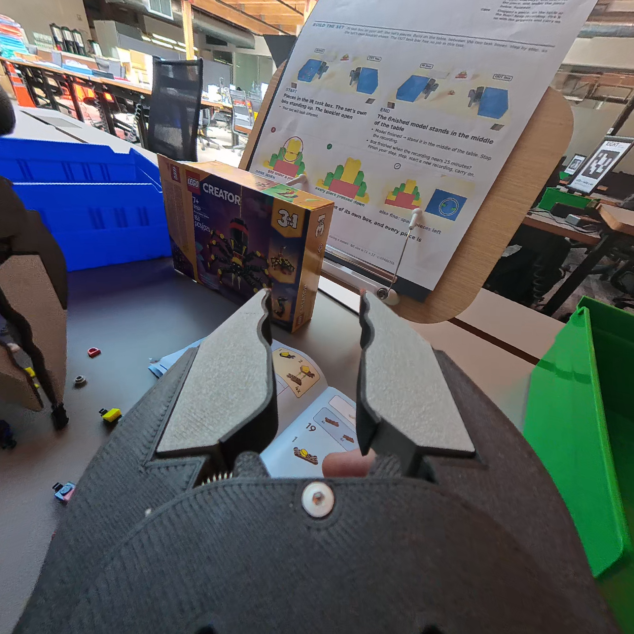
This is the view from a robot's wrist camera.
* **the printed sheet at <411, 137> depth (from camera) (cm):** 27.6
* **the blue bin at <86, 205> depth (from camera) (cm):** 29.1
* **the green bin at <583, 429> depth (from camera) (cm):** 15.5
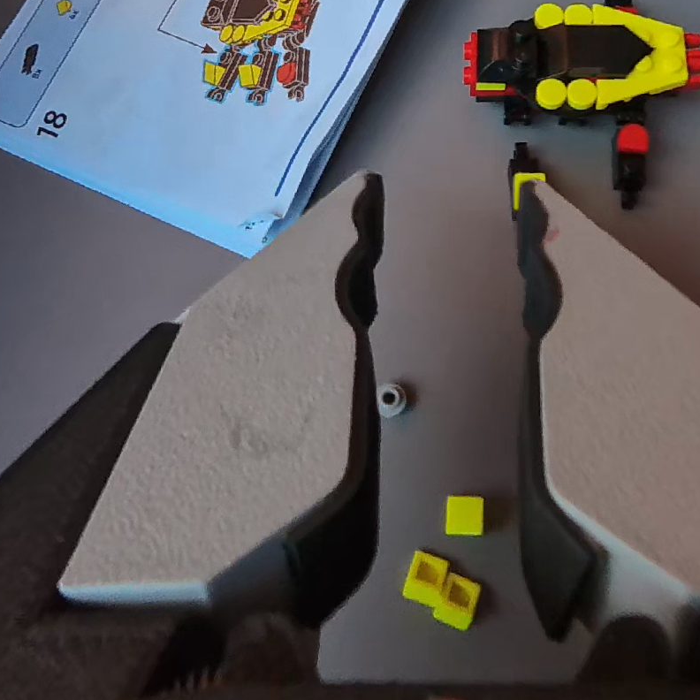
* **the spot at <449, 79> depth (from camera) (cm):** 20.0
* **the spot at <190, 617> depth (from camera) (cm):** 6.9
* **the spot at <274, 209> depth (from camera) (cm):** 18.1
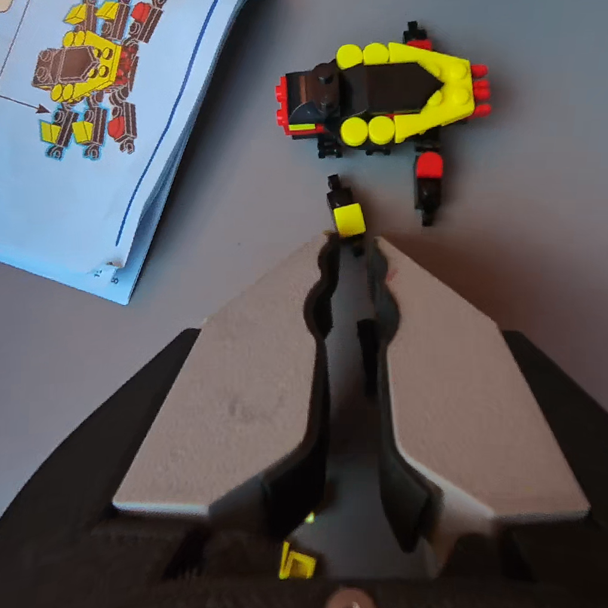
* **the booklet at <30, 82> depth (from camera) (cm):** 15.5
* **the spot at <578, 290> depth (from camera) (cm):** 14.7
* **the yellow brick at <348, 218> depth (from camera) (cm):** 14.5
